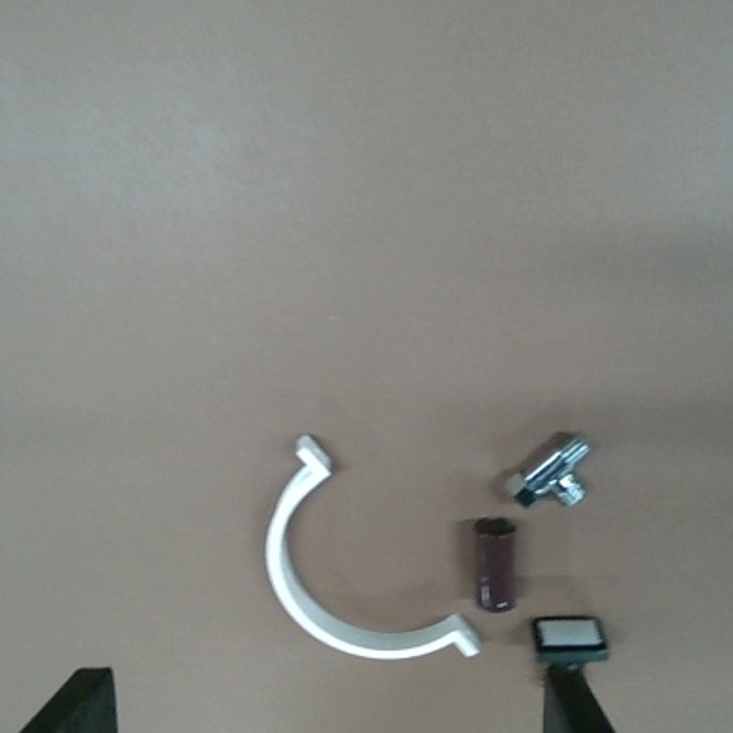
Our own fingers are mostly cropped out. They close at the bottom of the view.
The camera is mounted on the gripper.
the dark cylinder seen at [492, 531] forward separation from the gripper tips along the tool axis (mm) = 332
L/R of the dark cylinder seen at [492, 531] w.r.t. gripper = right
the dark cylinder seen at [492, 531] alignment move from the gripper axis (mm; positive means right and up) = [90, -31]
